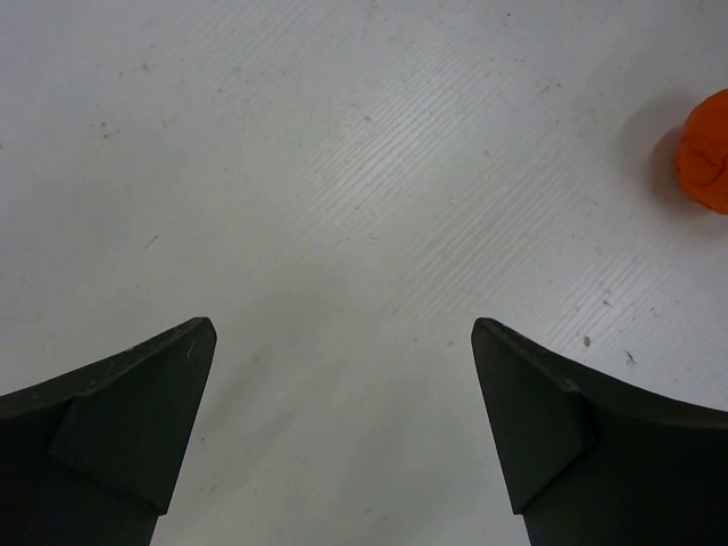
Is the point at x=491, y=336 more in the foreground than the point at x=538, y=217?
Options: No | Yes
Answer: Yes
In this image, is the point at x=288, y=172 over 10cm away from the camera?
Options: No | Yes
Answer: Yes
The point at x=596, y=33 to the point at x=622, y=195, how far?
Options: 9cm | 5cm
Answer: 9cm
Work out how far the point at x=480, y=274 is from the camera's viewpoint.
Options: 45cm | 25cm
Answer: 25cm
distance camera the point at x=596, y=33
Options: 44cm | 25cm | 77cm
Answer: 25cm
